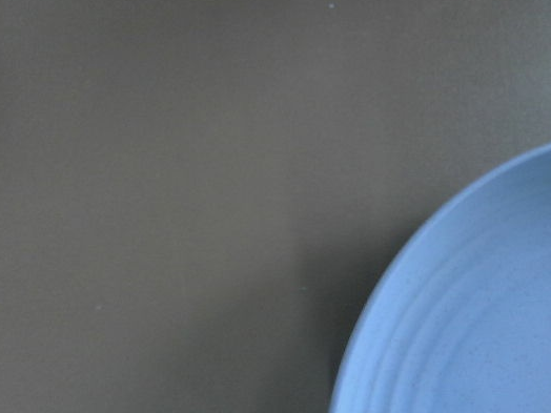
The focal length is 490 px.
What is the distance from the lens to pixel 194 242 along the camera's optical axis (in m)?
0.177

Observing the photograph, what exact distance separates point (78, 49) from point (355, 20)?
102 mm

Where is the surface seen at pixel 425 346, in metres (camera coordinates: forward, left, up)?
(0.172, -0.053, -0.050)

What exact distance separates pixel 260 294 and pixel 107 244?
0.057 metres

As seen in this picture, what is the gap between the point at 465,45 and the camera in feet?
0.614

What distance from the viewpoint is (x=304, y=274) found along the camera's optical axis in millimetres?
179

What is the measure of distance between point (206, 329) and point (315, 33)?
0.382 ft

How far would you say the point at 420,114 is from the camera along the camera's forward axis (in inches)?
7.29

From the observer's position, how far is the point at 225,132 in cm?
18.0

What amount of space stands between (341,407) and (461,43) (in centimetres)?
14.2

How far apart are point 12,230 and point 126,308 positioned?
4.8 cm

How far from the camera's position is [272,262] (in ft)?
0.587

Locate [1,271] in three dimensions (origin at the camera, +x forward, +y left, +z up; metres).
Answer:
(0.172, 0.095, -0.023)

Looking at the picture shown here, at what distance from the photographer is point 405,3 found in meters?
0.186

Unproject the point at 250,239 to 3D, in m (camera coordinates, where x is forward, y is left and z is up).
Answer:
(0.179, 0.009, -0.012)

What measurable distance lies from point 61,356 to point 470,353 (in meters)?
0.145

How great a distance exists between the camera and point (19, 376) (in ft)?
0.561

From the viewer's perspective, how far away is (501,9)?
18.9cm
